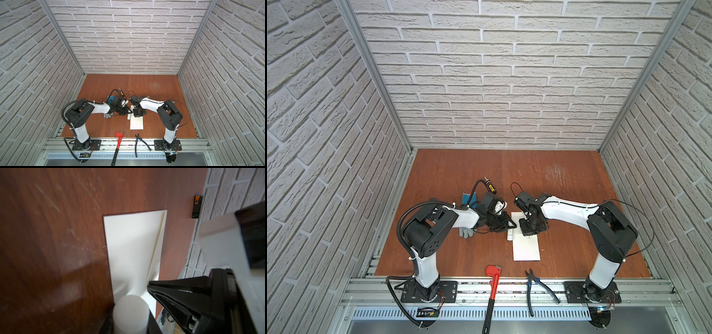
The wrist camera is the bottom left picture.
estimated 3D distance, the white plastic tube located at (130,315) to the surface at (160,173): 13.3 centimeters
the surface at (125,191) / the surface at (119,203) distance: 1.0 centimeters
the surface at (119,203) z-depth: 7.0 centimeters
